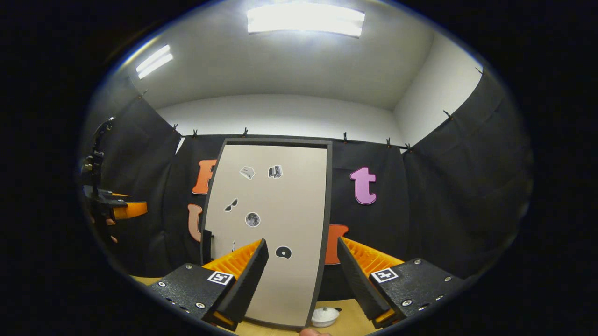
Q1. Distance from the door at pixel x=275, y=224 to the point at x=211, y=195 (inches)?
A1. 7.6 inches

Q2. Between the point at x=280, y=223 and the handle at pixel x=207, y=240, what's the distance (inches)?
A2. 7.9 inches

Q3. Estimate the distance from the camera to the handle at pixel x=207, y=240. Measure in inches.
A3. 11.2 inches

Q4. depth from camera for the door at pixel x=275, y=224
Measure in inches.
A4. 12.6 inches

